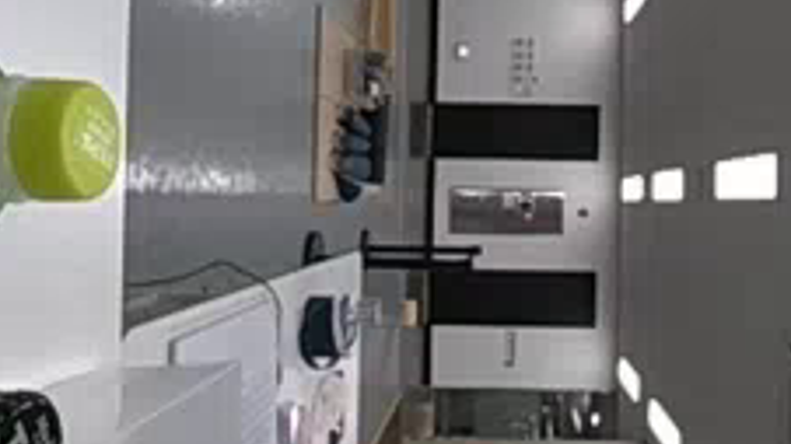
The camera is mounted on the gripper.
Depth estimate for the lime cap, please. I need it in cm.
That's 17.3 centimetres.
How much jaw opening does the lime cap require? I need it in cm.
About 2.5 centimetres, judging by the image.
